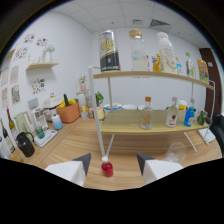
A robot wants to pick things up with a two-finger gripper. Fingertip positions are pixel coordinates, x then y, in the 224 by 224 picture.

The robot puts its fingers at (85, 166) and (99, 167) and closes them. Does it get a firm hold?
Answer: No

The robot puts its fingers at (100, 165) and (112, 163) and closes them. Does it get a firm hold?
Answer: Yes

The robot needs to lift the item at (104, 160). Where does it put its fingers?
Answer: [[100, 165], [112, 163]]

